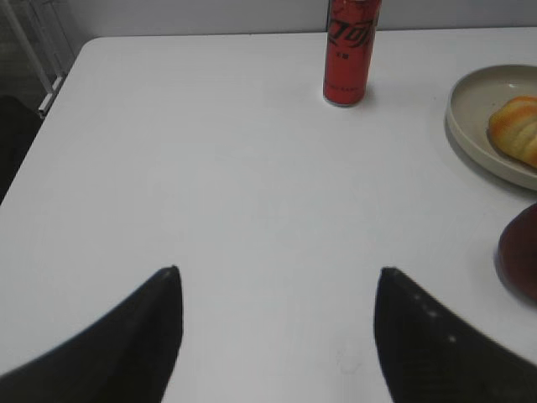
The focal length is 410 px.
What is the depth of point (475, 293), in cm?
37.0
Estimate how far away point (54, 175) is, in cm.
48.6
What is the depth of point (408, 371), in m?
0.095
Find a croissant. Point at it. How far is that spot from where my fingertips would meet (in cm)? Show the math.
Where the fingertips would meet: pixel (278, 301), depth ~ 12.0 cm
Croissant: pixel (518, 128), depth ~ 44.6 cm
Forward = object depth - fingertip depth = 44.6 - 12.0 = 32.6 cm
Right of the fingertips ~ 26.3 cm
Down from the fingertips ~ -9.9 cm
Straight-line distance = sqrt(forward**2 + right**2 + down**2) = sqrt(32.6**2 + 26.3**2 + (-9.9)**2) = 43.0 cm
